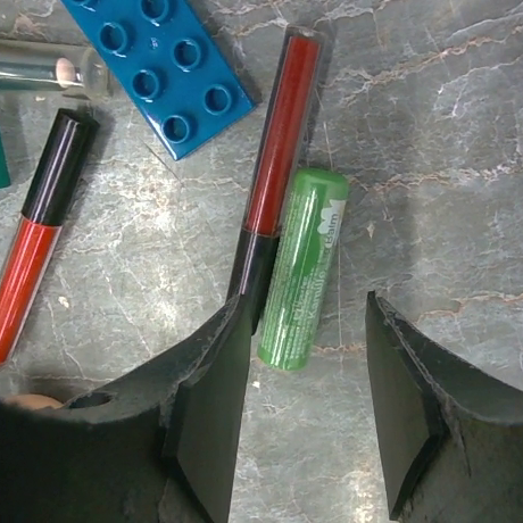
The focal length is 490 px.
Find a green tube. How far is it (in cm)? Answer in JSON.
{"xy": [320, 187], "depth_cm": 15.3}
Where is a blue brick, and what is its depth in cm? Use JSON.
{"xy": [135, 17], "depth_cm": 14.8}
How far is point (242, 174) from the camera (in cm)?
17.0
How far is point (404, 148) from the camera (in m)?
0.165
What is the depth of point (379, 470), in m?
0.202
